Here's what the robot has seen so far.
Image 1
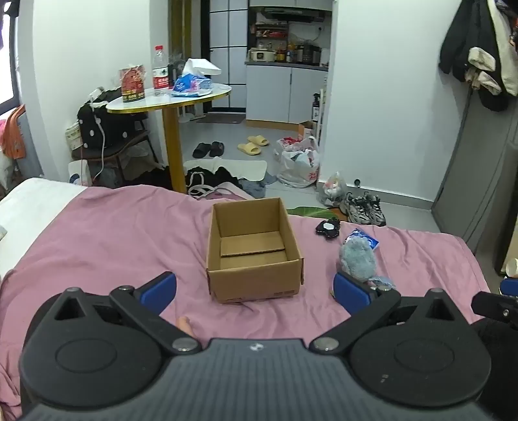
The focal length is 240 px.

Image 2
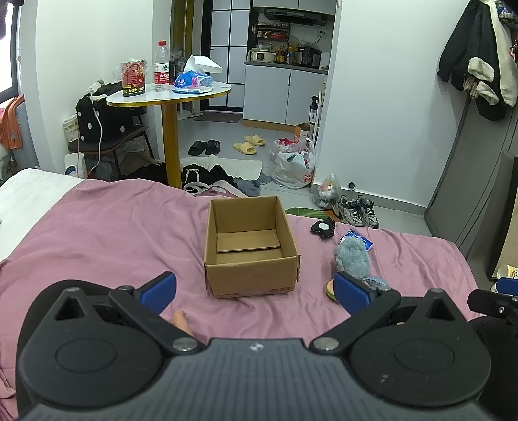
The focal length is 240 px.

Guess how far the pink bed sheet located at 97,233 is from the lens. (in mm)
About 527 millimeters
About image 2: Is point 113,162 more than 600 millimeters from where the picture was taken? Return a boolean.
True
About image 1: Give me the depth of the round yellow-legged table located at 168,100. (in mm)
About 751 millimeters
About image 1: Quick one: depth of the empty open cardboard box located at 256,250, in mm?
About 535 millimeters
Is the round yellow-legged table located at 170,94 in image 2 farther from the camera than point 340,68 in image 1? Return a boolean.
False
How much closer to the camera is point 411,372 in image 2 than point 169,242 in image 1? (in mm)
509 millimeters
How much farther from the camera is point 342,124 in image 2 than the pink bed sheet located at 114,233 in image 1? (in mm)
748 millimeters
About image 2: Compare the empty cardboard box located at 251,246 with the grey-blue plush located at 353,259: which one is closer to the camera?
The grey-blue plush
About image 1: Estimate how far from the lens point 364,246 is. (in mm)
About 429 millimeters
